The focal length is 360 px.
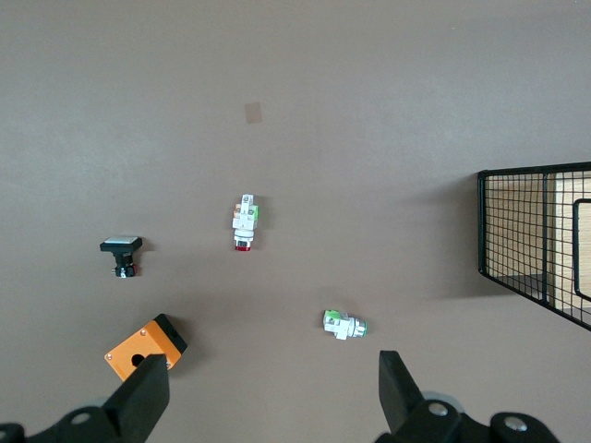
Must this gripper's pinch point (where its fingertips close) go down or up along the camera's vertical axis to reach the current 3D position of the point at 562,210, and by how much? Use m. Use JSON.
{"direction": "up", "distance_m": 0.077}

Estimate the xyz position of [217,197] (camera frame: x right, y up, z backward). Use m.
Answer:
(-0.124, 0.044, -0.549)

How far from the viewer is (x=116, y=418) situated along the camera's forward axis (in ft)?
0.366

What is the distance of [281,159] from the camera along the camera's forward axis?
0.539 m

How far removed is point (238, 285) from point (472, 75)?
46.9 centimetres

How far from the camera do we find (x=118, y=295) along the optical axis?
1.881ft

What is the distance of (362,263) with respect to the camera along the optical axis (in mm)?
553

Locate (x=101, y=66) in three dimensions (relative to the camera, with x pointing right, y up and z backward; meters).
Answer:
(-0.295, 0.238, -0.531)

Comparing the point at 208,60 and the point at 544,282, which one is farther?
the point at 208,60

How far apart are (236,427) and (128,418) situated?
1.814 ft

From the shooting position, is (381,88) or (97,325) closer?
(381,88)

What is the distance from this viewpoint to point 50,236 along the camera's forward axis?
1.855 ft

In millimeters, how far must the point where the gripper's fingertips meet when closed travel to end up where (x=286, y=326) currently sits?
417

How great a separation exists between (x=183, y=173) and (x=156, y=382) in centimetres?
44.8

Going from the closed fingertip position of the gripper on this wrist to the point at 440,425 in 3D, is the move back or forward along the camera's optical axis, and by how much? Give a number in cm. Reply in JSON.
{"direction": "back", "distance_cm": 6.7}

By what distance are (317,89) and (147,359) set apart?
0.466 metres

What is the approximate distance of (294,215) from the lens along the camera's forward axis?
1.798 ft

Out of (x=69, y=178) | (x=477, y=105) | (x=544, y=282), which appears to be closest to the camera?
(x=544, y=282)

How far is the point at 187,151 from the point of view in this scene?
0.542 meters

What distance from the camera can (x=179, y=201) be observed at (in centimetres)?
55.2

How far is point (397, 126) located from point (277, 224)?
0.231 meters

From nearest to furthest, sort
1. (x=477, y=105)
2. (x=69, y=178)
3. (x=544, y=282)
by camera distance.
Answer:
(x=544, y=282) < (x=477, y=105) < (x=69, y=178)

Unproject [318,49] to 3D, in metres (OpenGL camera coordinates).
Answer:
(0.029, 0.256, -0.517)

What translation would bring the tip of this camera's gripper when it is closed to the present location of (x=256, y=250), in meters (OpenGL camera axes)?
(-0.055, 0.023, -0.392)

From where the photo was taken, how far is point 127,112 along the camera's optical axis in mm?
538

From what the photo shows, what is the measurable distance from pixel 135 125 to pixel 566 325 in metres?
0.732
